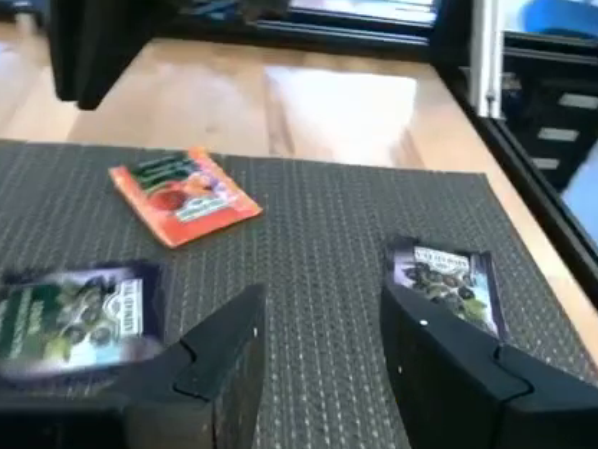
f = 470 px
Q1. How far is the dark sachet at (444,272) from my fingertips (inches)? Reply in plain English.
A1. About 7 inches from the dark sachet at (444,272).

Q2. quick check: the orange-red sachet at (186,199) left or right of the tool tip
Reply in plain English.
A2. Left!

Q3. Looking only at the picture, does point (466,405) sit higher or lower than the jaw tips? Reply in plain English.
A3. In the picture, point (466,405) appears lower than the jaw tips.

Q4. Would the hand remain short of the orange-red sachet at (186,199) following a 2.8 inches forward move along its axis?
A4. Yes.

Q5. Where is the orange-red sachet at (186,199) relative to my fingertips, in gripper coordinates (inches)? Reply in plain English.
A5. It's 3 inches to the left, 1 inch down and 7 inches forward.

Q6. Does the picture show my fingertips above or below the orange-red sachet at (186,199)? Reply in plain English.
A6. In the picture, the fingertips are below the orange-red sachet at (186,199).

